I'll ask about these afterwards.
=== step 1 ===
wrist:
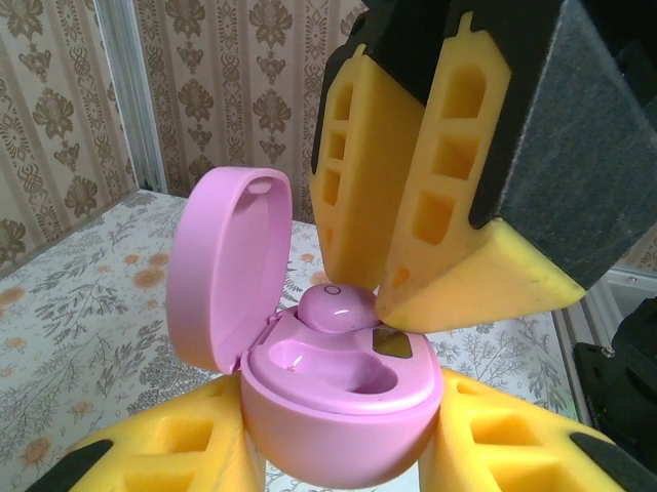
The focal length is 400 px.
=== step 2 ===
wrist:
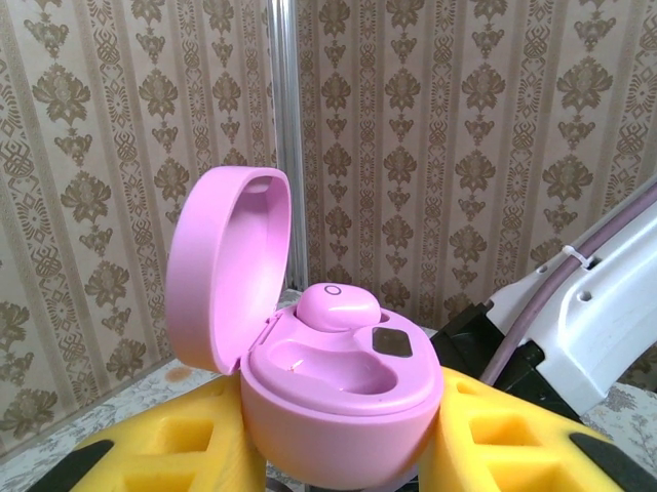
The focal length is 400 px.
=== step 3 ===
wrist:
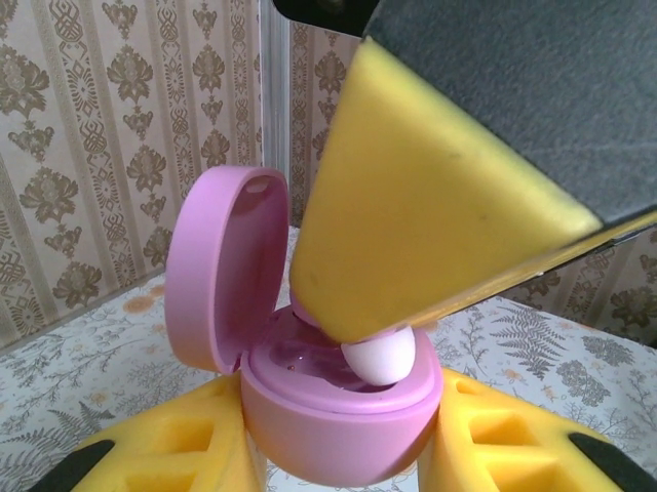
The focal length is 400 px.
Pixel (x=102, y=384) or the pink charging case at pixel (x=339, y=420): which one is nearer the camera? pink charging case at pixel (x=339, y=420)
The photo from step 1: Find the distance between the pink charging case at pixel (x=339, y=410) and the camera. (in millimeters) 62
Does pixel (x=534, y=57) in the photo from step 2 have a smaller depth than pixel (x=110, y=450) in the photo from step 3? Nope
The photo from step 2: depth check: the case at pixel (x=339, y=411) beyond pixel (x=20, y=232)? Nope
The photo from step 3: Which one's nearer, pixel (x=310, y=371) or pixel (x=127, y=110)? pixel (x=310, y=371)
